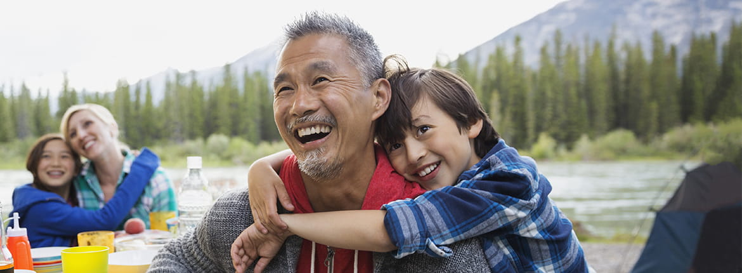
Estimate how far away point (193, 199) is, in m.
2.480
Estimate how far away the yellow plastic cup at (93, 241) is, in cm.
171.4
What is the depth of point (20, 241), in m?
1.298
